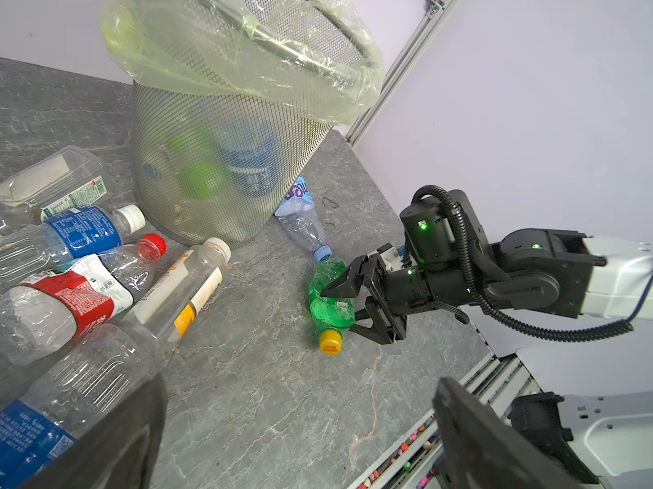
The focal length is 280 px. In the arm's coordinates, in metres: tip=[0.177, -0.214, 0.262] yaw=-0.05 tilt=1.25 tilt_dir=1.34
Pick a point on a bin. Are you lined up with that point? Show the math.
Bin: at (214, 169)
Going straight down, the gripper lands at: (164, 472)
Error right in the image ~ -0.041 m (measured in the arm's xy plane; from this camera angle, the point appears right of the landing spot)
Error up in the image ~ 0.235 m
Image right, in the arm's axes = (cos(yaw), sin(yaw)) = (cos(-0.05), sin(-0.05)) = (0.999, -0.050)
Image up, in the arm's axes = (-sin(yaw), cos(yaw)) = (0.050, 0.999)
Move = error right * image right + error up * image up = -0.041 * (0.999, -0.050) + 0.235 * (0.050, 0.999) = (-0.029, 0.237) m
New position = tip + move = (0.177, -0.214) + (-0.029, 0.237) = (0.148, 0.023) m
Length of the move = sqrt((-0.029)**2 + 0.237**2) = 0.239 m
Lined up (within 0.02 m)? 0.239 >= 0.02, so no
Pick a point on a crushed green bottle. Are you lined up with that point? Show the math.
Crushed green bottle: at (328, 305)
Going straight down, the gripper lands at: (164, 472)
Error right in the image ~ 0.170 m
Error up in the image ~ 0.184 m
Image right, in the arm's axes = (cos(yaw), sin(yaw)) = (cos(-0.05), sin(-0.05)) = (0.999, -0.050)
Image up, in the arm's axes = (-sin(yaw), cos(yaw)) = (0.050, 0.999)
Move = error right * image right + error up * image up = 0.170 * (0.999, -0.050) + 0.184 * (0.050, 0.999) = (0.179, 0.175) m
New position = tip + move = (0.177, -0.214) + (0.179, 0.175) = (0.356, -0.039) m
Length of the move = sqrt(0.179**2 + 0.175**2) = 0.250 m
Lined up (within 0.02 m)? 0.250 >= 0.02, so no
